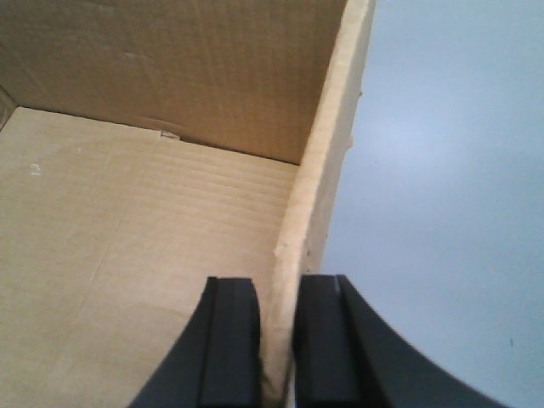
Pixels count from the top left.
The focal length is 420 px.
[request] In this picture, how far from the camera is the surface at <250, 201>?
1) 106.0 centimetres
2) 58.4 centimetres
3) 32.1 centimetres
[reply] 3
[request] i need the depth for the surface at <94, 18>
1) 25.4 centimetres
2) 41.3 centimetres
3) 15.6 centimetres
[reply] 1
[request] Give me the depth of the surface at <108, 303>.
1) 47.2 centimetres
2) 28.7 centimetres
[reply] 2
[request] Depth to the surface at <82, 53>, please.
1) 118.2 centimetres
2) 28.5 centimetres
3) 58.0 centimetres
[reply] 2
[request] How far would I have to move to get from the surface at <82, 53> to the surface at <108, 303> in a straight line?
1) 17.0 centimetres
2) 7.2 centimetres
3) 11.0 centimetres
4) 4.6 centimetres
[reply] 1
